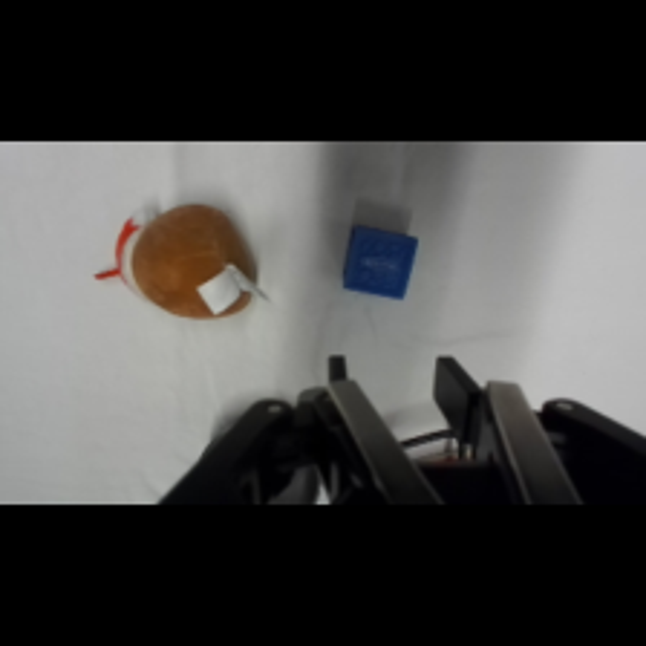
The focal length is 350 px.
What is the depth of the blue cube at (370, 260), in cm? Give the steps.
Actual size ≈ 5.8 cm
Edges: (347, 256), (412, 269)
Size in the image = √((412 - 347)² + (269 - 256)²) = 66 px
Distance from the camera = focal length × actual size / size in the image = 350 × 5.8 / 66 = 30.8 cm
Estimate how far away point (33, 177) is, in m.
0.338
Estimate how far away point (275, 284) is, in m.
0.362
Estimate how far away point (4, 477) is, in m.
0.433
